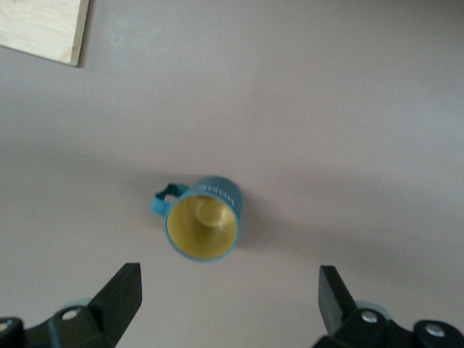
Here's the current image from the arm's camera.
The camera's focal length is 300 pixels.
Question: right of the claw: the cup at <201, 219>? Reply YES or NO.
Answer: NO

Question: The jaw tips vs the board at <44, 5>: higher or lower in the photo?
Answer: Lower

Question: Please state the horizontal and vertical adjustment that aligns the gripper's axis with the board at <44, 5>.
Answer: Left by 24.8 cm, up by 22.9 cm

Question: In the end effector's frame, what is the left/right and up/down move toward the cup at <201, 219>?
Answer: Left by 6.0 cm, down by 5.4 cm

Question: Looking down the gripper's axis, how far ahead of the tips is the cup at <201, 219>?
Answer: 26.4 cm

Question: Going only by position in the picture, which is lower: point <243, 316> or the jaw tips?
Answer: Point <243, 316>

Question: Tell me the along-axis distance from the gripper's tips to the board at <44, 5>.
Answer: 24.3 cm

